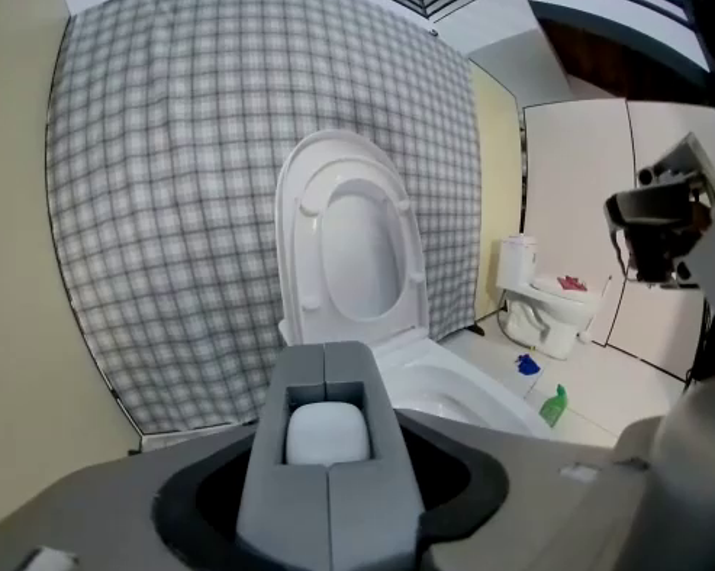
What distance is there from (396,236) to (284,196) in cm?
28.4

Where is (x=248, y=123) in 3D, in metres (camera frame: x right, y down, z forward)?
(-0.289, -0.471, 0.503)

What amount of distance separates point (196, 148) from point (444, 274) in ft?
3.759

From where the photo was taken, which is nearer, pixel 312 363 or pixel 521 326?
pixel 312 363

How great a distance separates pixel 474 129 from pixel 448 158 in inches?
13.78

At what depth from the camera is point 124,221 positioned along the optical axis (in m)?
0.399

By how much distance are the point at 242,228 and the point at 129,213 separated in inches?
13.40

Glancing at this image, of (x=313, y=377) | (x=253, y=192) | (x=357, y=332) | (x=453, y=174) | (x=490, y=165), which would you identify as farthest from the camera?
(x=490, y=165)

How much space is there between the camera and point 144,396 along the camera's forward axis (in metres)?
0.496

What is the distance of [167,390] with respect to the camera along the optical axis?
53.2 cm

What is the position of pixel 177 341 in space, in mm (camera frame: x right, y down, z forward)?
(-553, 168, 527)

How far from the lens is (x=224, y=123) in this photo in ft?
1.550

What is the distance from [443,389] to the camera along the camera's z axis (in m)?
0.497

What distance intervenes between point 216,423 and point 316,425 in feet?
2.949

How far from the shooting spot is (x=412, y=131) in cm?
81.1

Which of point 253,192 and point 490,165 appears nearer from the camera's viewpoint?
point 253,192

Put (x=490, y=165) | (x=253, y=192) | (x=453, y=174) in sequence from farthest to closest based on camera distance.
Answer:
(x=490, y=165), (x=453, y=174), (x=253, y=192)

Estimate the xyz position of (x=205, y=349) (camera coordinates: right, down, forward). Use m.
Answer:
(-0.478, 0.202, 0.571)

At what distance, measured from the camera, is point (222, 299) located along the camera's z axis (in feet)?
1.900

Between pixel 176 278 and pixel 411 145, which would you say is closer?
pixel 176 278

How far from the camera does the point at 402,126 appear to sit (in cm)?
77.7

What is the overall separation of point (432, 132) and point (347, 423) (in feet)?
3.738

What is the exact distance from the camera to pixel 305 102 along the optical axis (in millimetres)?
558
